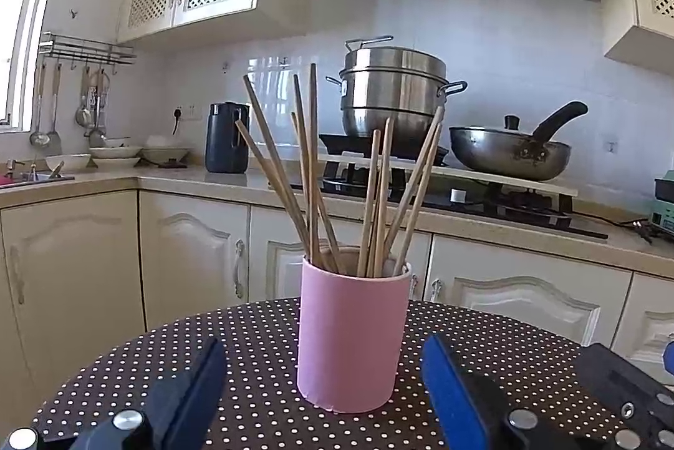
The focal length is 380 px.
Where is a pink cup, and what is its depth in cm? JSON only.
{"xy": [351, 322], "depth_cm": 25.4}
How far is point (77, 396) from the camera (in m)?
0.241
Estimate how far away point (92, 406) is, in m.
0.236
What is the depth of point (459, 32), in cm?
108.6
